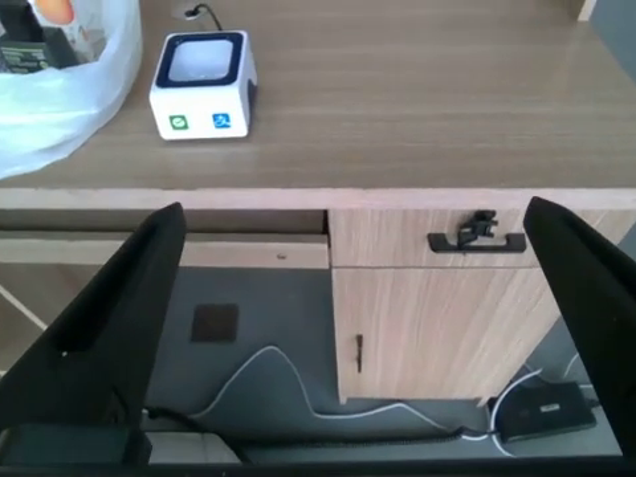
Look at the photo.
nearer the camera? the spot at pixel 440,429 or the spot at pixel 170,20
the spot at pixel 170,20
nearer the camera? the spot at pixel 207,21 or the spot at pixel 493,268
the spot at pixel 493,268
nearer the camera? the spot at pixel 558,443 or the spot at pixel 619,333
the spot at pixel 619,333
